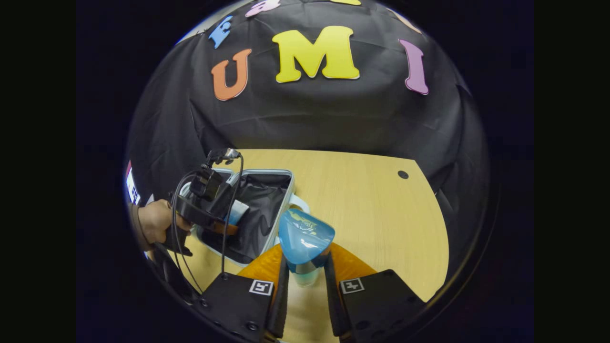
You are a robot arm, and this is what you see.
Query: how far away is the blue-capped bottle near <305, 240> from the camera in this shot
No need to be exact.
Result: About 9 centimeters.
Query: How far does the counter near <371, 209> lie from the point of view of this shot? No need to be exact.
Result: About 41 centimeters.
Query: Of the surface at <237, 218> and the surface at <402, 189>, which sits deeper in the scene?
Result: The surface at <402, 189>.
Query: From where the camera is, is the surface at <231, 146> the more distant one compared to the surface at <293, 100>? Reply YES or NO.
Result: YES.
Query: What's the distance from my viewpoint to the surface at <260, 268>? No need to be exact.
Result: About 8 centimeters.
